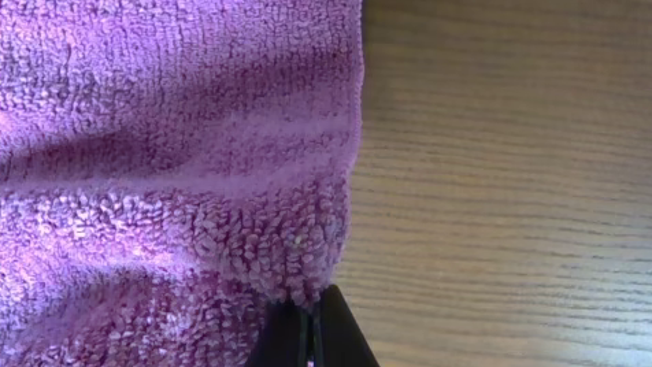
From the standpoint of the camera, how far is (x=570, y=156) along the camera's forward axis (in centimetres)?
18.1

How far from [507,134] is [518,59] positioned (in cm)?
2.9

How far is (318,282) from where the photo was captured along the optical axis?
0.09 m

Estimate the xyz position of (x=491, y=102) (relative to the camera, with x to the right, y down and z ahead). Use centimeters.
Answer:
(6.2, -3.1, 16.9)

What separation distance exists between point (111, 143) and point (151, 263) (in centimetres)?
4.9

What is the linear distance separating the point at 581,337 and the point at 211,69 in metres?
0.20

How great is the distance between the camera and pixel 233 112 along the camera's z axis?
15.0 cm

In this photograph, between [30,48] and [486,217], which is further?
[486,217]

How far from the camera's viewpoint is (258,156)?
0.14 meters

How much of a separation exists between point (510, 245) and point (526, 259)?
0.035ft

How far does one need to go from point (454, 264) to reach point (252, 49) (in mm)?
121

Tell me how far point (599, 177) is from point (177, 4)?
176 millimetres

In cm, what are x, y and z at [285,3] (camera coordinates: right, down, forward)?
(-1.3, -5.9, 14.2)

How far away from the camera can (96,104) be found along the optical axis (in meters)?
0.15

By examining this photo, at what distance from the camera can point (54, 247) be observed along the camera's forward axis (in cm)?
14.2

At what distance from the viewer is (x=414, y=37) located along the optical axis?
157mm

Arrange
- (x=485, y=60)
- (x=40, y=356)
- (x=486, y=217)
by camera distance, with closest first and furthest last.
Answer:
(x=40, y=356), (x=485, y=60), (x=486, y=217)

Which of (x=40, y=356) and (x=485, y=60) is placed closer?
(x=40, y=356)

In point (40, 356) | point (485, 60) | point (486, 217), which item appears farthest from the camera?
point (486, 217)

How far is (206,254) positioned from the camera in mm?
110

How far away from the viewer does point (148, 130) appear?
150mm

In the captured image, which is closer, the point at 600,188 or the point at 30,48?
the point at 30,48

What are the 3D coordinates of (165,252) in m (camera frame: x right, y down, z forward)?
(-0.045, 0.019, 0.124)
